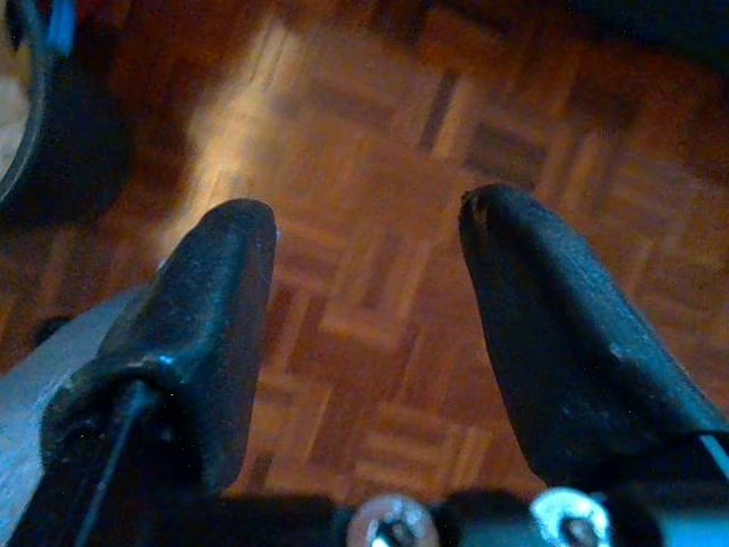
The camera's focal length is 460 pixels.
How far away does pixel (171, 192) sit from the point where this was shot?
63.0 cm
When you look at this picture and think about how far things are from the camera, which would you say is nearer, pixel (321, 373) or pixel (210, 489)?
pixel (210, 489)
Tell me the distance from the viewpoint to pixel (517, 300).
7.2 cm
Say the depth of pixel (63, 276).
63.7 cm
